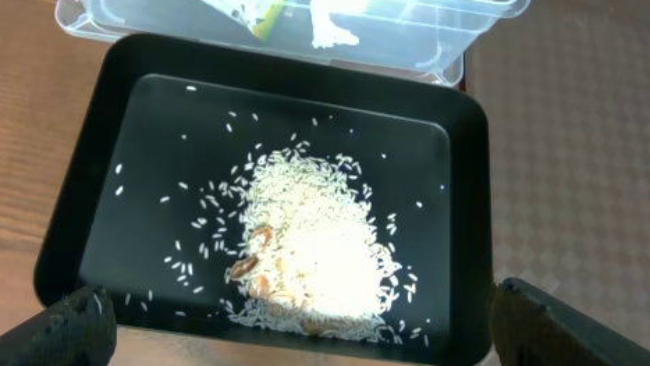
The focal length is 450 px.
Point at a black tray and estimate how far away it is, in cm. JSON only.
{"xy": [416, 123], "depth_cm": 35.7}
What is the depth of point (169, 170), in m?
0.32
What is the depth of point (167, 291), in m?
0.29
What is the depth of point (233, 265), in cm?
29.9
